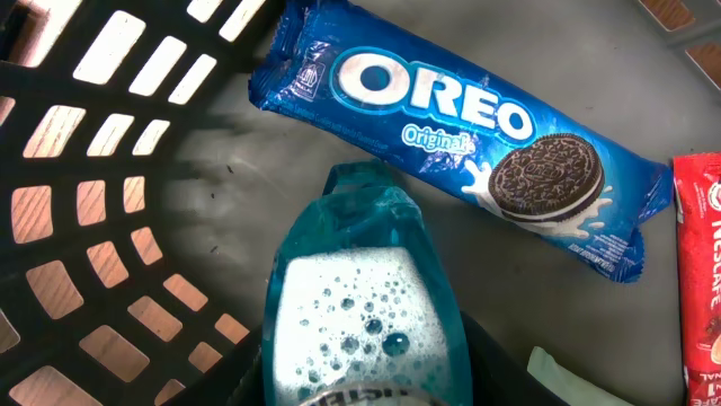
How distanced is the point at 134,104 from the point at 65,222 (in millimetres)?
50

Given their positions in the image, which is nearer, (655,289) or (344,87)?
(344,87)

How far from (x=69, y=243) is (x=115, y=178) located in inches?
1.25

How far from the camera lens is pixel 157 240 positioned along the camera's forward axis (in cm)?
17.7

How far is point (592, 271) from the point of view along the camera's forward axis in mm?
193

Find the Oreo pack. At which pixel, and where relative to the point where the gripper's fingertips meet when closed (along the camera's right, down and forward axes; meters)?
(452, 134), offset (0.040, -0.064, 0.065)

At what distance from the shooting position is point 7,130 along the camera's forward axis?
0.102 metres

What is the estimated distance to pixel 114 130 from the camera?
0.138 m

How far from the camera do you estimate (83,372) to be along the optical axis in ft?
0.390

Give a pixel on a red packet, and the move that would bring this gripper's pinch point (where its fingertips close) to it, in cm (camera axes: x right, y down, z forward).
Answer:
(702,281), offset (17.4, 0.6, 8.9)

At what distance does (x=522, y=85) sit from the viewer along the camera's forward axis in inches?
6.96

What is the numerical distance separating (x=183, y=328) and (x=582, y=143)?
0.193 metres

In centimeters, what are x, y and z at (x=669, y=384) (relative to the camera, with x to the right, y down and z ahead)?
(17.2, 10.1, 20.3)

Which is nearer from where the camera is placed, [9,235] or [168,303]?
[9,235]

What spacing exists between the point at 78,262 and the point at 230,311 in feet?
0.233

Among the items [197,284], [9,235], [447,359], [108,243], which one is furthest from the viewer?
[197,284]

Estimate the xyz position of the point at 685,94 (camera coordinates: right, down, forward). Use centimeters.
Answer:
(15.1, -5.1, 17.0)

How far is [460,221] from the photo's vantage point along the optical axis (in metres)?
0.190

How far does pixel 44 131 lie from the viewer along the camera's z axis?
0.112 m

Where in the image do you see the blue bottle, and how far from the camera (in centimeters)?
(361,327), 6.7 centimeters
